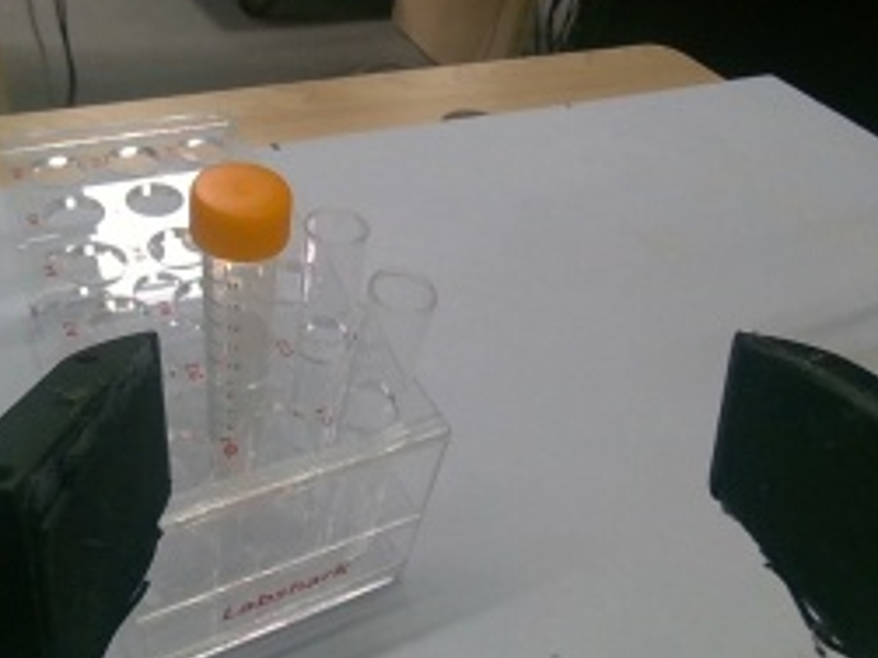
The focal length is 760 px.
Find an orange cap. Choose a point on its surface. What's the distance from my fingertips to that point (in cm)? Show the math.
Where the fingertips would meet: pixel (430, 381), depth ≈ 11.2 cm
Orange cap: pixel (243, 194), depth ≈ 15.2 cm
Ahead = object depth − fingertip depth = 15.2 − 11.2 = 4.0 cm
Right of the fingertips ≈ -3.4 cm
Down from the fingertips ≈ -3.7 cm
Total distance = √(ahead² + right² + down²) = √(4.0² + (-3.4)² + (-3.7)²) = 6.4 cm
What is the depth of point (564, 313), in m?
0.334
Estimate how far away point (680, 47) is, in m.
1.267
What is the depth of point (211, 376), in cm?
18.2
